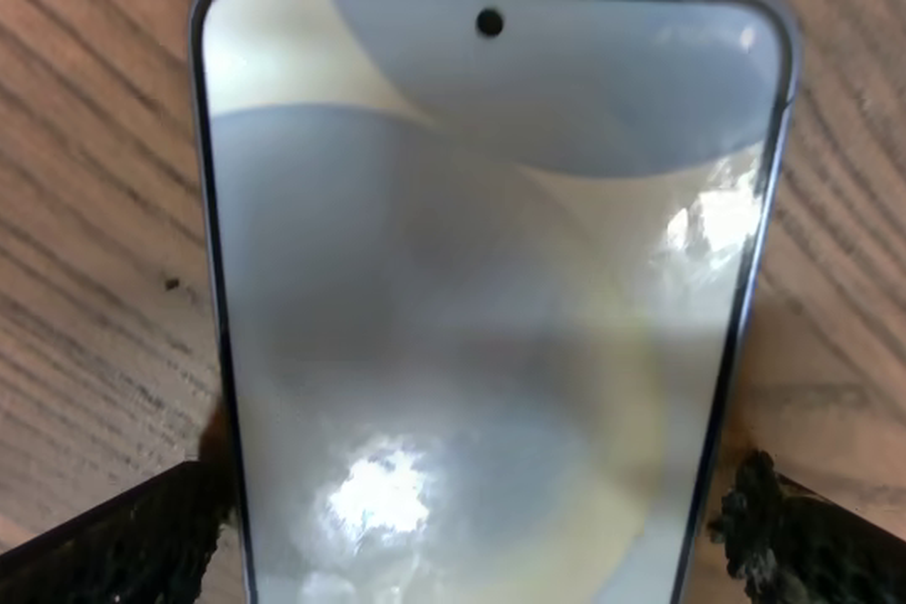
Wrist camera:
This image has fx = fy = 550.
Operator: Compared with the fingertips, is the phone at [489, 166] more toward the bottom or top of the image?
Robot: Top
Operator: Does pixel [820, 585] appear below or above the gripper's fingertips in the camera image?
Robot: Below
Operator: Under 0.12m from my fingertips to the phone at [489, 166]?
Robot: Yes
